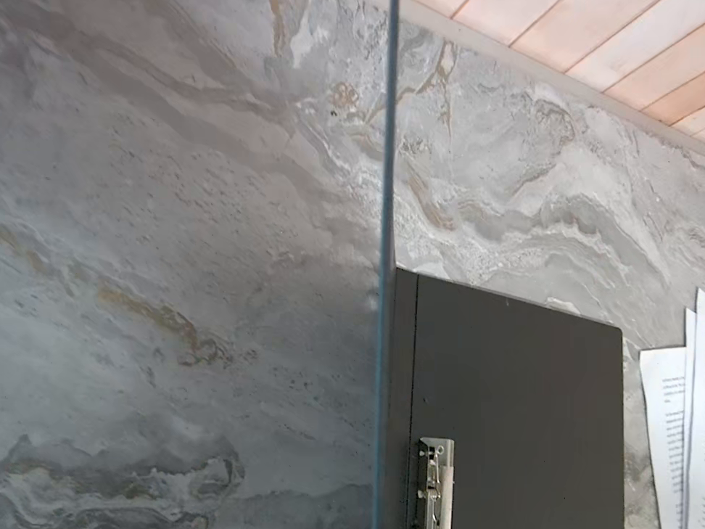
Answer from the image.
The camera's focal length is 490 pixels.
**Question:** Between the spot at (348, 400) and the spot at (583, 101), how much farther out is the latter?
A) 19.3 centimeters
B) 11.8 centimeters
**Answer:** A)

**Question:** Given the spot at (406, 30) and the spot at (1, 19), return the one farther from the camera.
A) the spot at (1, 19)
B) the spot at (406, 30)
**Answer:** B)

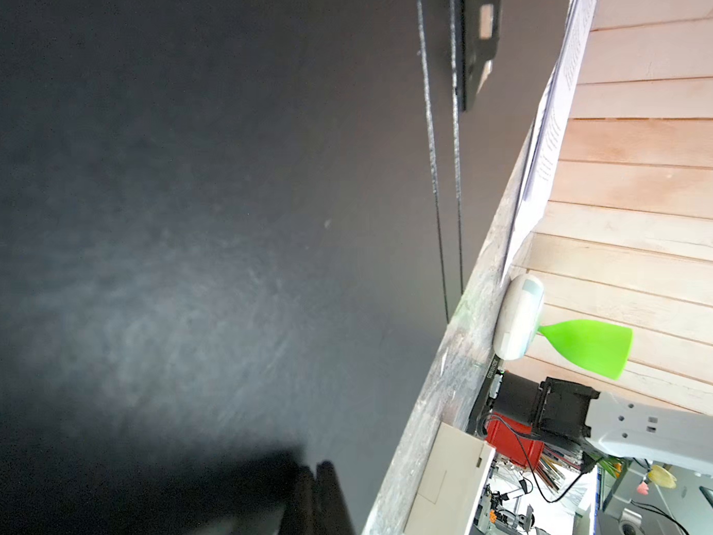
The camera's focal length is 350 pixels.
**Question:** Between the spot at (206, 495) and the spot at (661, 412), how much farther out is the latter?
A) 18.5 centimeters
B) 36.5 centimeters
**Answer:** B)

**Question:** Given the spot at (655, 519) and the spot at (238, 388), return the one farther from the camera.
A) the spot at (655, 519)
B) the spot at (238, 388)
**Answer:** A)

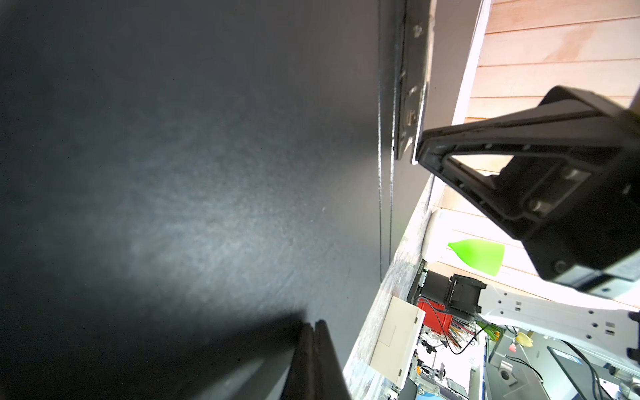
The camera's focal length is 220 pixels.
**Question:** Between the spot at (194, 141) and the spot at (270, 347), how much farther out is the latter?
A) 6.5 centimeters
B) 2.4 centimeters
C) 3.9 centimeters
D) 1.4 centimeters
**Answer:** C)

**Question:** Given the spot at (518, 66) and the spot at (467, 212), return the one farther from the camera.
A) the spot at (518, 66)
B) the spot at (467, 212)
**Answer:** B)

